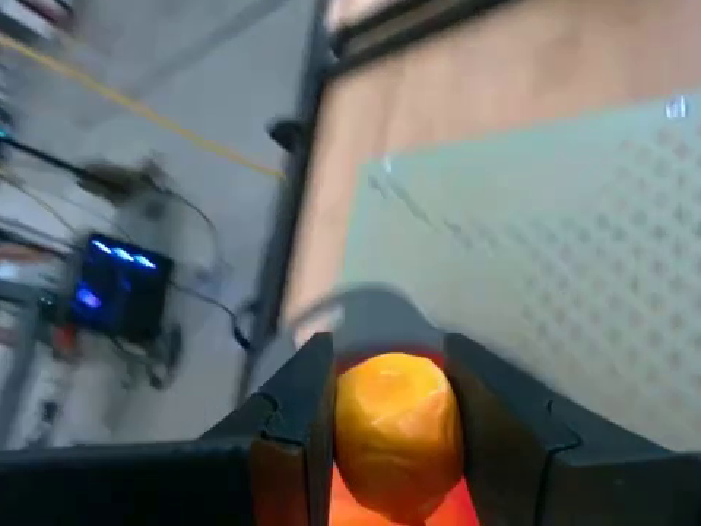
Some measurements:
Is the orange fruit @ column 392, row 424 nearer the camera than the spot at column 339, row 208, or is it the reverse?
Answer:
the orange fruit @ column 392, row 424
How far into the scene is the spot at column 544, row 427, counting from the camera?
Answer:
0.06 metres
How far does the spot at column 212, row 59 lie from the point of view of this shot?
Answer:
3.32 metres
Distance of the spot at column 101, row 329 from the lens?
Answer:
2.51 metres
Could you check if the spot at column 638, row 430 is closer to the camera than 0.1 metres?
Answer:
nope
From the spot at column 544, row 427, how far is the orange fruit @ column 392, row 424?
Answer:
0.03 metres
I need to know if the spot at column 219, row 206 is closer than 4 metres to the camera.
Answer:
yep
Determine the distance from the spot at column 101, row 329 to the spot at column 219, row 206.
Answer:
0.91 metres
